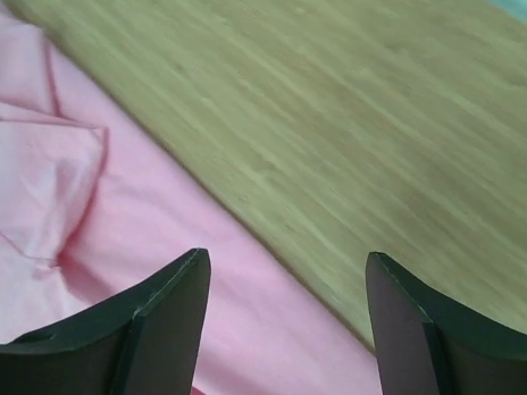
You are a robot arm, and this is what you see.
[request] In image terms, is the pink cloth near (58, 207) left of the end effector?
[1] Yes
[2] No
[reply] 1
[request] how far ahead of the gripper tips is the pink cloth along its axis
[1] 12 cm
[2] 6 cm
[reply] 1
